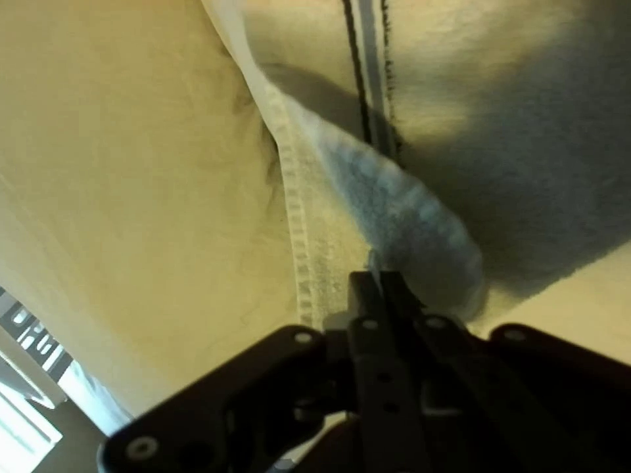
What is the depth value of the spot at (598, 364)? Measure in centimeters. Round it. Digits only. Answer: 11
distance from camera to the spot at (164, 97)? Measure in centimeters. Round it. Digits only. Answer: 32
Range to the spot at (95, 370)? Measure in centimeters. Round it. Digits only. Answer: 53
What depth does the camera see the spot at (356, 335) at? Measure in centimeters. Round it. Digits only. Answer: 12
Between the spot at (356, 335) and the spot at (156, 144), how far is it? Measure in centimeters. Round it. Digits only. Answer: 26
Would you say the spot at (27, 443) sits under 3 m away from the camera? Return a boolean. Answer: true
